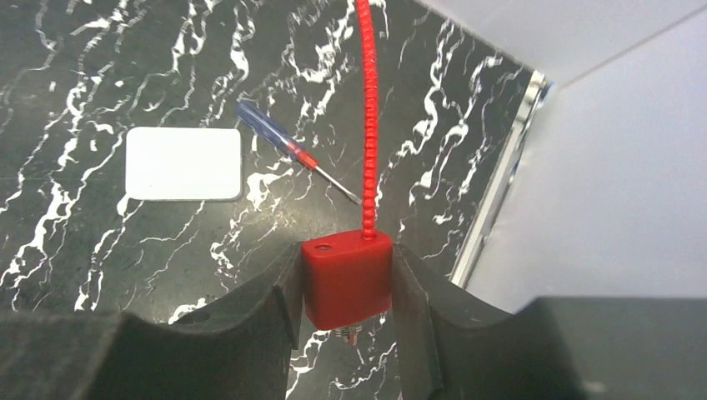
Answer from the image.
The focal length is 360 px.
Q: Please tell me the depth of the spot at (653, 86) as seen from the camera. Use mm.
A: It's 318 millimeters away.
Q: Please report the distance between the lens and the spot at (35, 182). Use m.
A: It's 0.341 meters away.
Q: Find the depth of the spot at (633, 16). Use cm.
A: Roughly 34.3 centimeters.
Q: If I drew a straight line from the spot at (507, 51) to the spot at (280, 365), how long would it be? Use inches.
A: It comes to 18.8 inches.
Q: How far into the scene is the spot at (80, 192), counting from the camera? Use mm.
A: That's 348 millimeters.
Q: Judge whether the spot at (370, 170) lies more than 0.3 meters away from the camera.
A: No.
